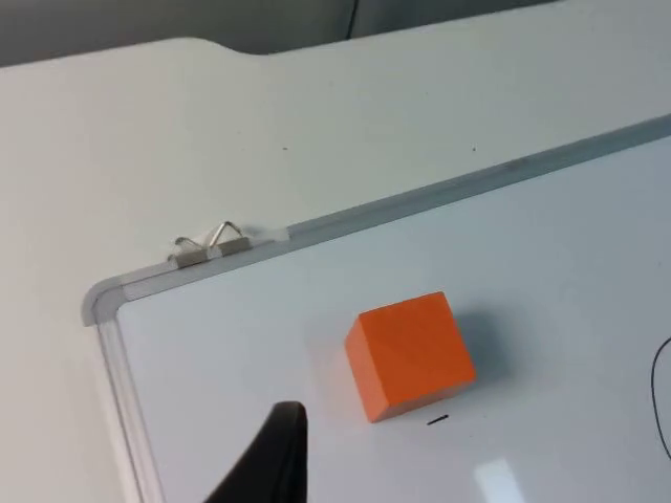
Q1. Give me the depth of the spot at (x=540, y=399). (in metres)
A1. Looks like 0.379m.

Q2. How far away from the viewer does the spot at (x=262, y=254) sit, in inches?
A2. Depth: 15.7in.

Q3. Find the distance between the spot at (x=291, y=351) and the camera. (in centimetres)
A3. That's 37.3cm.

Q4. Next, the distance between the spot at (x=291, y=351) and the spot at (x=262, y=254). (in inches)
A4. Roughly 2.6in.

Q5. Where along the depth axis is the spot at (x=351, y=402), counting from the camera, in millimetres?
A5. Close to 364mm.

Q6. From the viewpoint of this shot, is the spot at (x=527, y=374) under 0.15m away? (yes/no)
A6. No.

